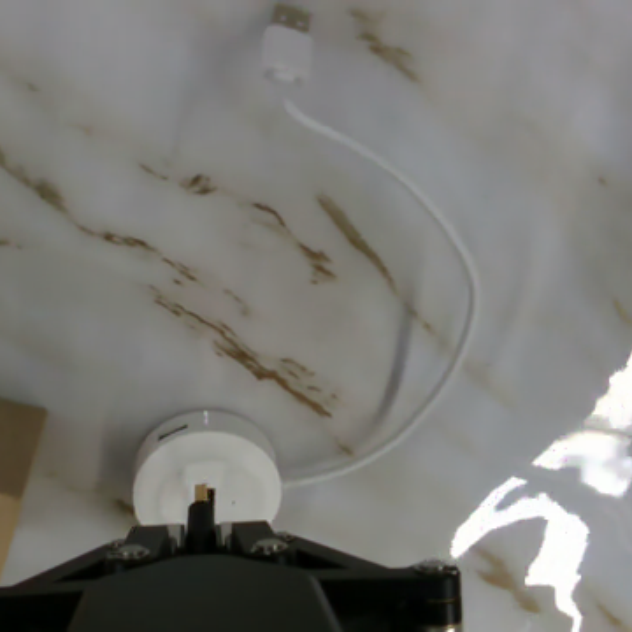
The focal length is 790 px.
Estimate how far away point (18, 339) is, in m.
0.303
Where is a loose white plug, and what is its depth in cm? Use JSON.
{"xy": [290, 41], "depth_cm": 25.8}
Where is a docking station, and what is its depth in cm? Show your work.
Position in the image: (202, 466)
Edges: (136, 468), (276, 463)
Size in pixels = √((276 - 136)² + (468 - 463)²) = 140 px
Real size ≈ 5.5 cm
Depth = focal length × real size / size in pixels = 790 × 5.5 / 140 = 31.0 cm
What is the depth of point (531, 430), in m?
0.332
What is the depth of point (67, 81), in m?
0.266
